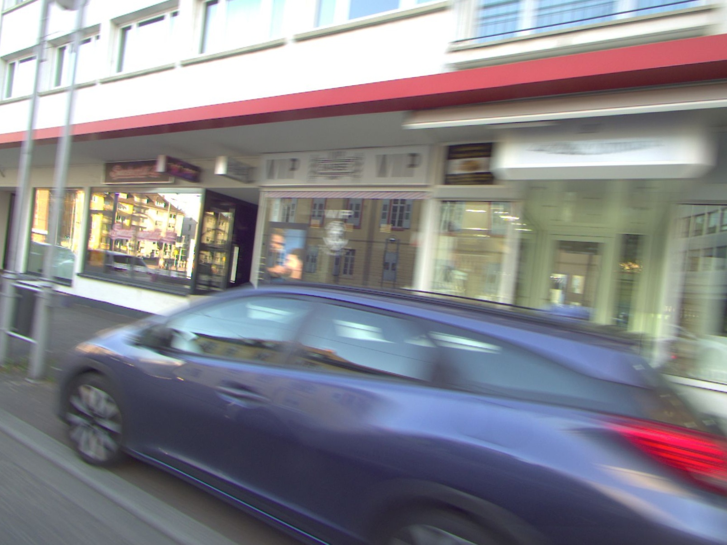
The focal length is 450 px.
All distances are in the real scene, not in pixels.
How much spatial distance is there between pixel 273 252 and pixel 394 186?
2.47 m

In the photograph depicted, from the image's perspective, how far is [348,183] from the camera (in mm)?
6980

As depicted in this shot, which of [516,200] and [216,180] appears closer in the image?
[516,200]

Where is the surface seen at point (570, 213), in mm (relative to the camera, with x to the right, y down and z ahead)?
(2804, -769, 6247)

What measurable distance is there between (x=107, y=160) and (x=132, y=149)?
1.81 m

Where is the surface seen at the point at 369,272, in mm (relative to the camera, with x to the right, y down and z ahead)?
(163, -1, 14115)

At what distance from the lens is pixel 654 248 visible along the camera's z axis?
715cm

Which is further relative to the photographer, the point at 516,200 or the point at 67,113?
the point at 516,200

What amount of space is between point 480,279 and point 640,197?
11.6 feet

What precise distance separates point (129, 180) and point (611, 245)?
9.56m

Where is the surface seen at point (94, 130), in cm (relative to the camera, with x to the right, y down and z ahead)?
(-478, -242, 779)

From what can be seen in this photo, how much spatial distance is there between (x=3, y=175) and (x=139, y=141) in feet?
27.5

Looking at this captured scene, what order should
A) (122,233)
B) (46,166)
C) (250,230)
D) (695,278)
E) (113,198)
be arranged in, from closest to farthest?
(695,278), (122,233), (113,198), (46,166), (250,230)

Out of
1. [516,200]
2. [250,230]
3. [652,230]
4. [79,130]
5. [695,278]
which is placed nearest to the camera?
[695,278]

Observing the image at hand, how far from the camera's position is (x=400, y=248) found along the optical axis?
49.8 feet

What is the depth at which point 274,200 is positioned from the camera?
7983 millimetres

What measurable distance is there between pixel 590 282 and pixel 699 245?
4631 millimetres

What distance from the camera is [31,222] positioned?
12.1m

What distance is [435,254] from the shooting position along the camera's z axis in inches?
253

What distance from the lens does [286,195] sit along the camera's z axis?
25.3 ft

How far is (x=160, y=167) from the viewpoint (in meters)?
8.01

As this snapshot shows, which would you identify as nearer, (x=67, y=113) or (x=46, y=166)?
(x=67, y=113)

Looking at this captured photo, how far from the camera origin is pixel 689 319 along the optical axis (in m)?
5.06
